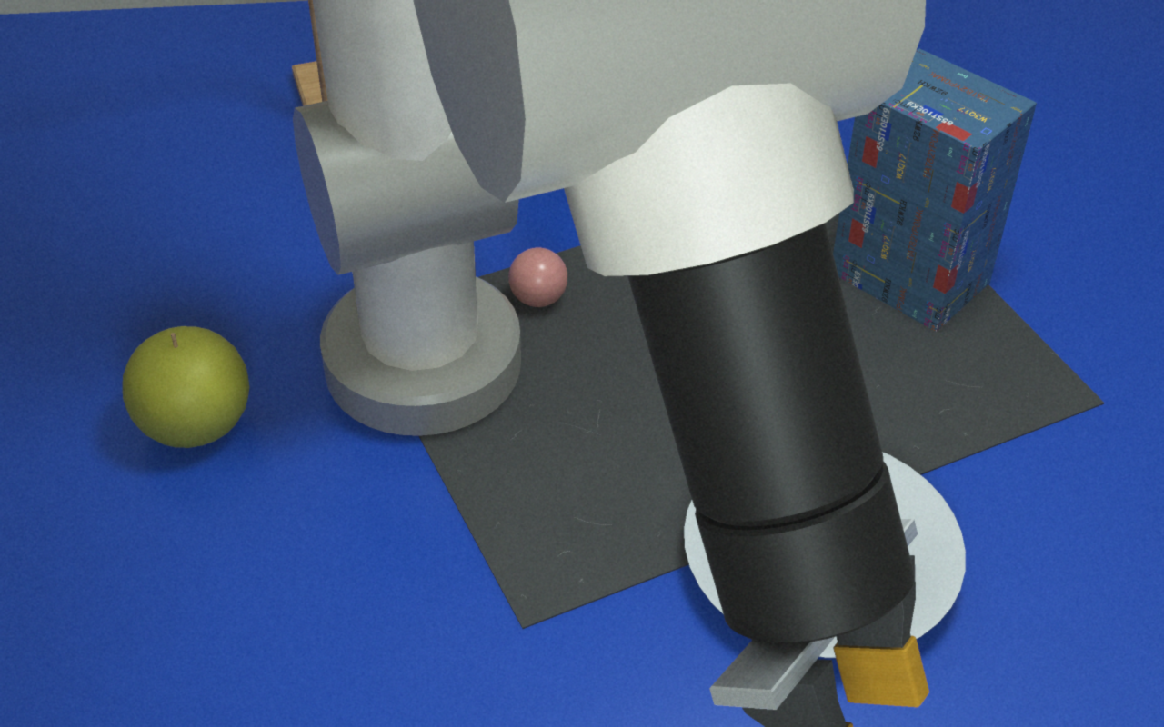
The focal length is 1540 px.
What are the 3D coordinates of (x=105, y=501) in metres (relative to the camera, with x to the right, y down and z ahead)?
(-0.286, 0.083, 0.927)

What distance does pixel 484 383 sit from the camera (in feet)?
3.12

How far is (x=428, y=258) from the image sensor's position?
0.89 meters

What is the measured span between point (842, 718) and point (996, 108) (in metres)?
0.61

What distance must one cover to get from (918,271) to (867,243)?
0.04 metres

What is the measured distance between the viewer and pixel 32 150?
1.17 meters

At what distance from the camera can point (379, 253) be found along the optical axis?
0.87 m

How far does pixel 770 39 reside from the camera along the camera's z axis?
1.201ft

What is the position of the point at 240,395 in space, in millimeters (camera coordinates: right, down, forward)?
(-207, 20, 935)

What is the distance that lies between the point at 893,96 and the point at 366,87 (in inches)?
13.43

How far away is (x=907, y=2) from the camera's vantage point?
0.38 metres

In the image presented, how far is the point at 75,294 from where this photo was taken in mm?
1055

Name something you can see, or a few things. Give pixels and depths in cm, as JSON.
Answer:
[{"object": "box", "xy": [931, 190], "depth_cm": 96.6}]

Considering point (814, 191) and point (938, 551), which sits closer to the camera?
point (814, 191)

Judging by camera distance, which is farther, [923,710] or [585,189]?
[923,710]

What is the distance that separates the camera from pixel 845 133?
3.899ft

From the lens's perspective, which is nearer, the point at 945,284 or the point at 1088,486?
the point at 1088,486

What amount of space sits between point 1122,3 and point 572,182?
107.1 centimetres
